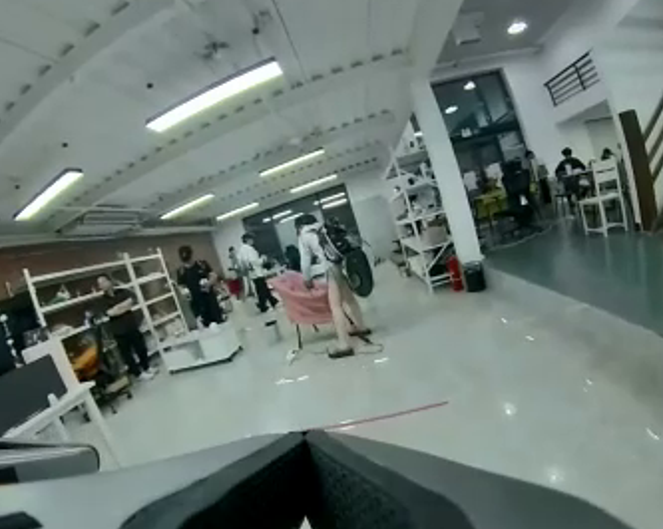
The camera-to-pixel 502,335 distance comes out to 2.22 metres.
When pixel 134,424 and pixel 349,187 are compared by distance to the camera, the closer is pixel 134,424.
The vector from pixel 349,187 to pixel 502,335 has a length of 3.15 metres.
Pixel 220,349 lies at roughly 3.53 metres from the camera.
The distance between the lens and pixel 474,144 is 4.09 metres.
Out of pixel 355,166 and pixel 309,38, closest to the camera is pixel 309,38.
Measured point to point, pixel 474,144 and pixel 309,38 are 2.84 metres apart.
